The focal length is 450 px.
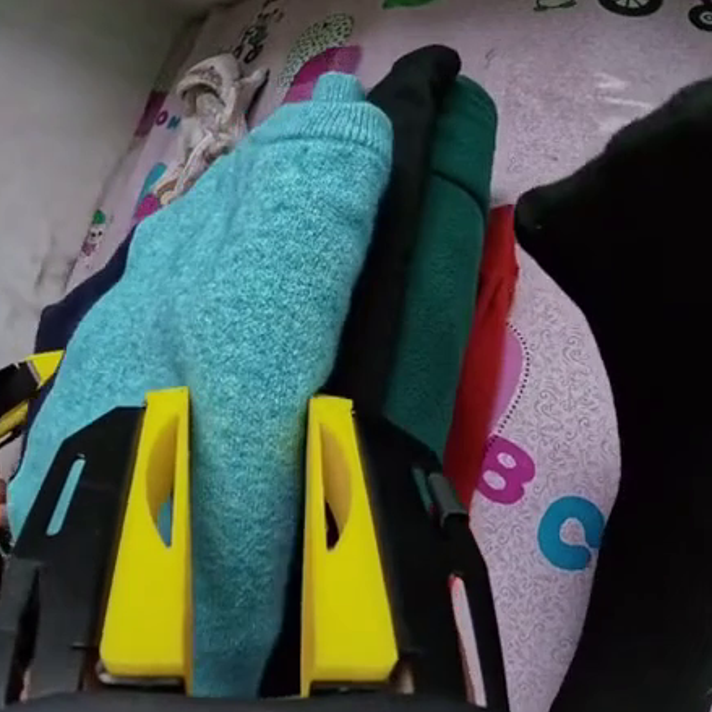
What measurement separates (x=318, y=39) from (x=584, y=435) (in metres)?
0.675

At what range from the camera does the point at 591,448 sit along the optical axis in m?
0.279

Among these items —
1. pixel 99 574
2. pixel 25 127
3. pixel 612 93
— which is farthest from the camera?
pixel 25 127

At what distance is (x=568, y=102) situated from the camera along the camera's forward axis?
0.355 metres

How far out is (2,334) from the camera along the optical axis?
99.7 cm

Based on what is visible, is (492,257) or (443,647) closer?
(443,647)

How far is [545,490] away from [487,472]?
0.045 m

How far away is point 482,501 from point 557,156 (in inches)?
11.07

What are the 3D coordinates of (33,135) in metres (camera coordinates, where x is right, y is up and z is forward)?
(-0.786, 0.591, 0.888)

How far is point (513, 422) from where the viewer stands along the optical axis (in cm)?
31.6

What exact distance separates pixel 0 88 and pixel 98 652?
51.23 inches

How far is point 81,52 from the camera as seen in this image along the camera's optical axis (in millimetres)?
883

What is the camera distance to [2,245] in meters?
0.929

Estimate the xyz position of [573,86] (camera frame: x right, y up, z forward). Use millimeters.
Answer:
(205, 238, 355)

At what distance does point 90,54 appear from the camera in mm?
900

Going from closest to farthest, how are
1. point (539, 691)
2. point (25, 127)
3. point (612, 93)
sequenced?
point (539, 691)
point (612, 93)
point (25, 127)

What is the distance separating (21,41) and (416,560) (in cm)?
133.9

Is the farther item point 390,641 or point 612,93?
point 612,93

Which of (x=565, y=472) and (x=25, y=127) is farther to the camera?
(x=25, y=127)

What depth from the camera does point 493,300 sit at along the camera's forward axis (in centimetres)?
33.3

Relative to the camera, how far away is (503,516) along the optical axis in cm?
30.0

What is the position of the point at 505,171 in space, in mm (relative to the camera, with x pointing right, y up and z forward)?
(134, 159, 377)

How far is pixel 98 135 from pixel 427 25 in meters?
0.951
